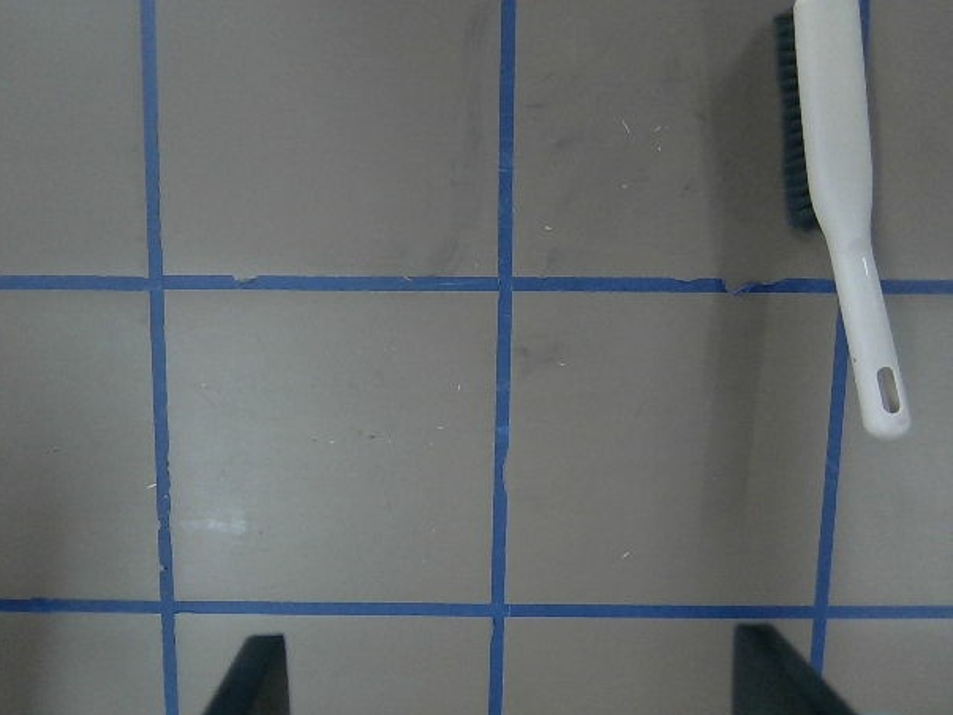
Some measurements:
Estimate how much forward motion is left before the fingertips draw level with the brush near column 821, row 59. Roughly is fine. approx. 0.31 m
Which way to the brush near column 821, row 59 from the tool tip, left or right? right
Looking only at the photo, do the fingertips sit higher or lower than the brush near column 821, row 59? lower
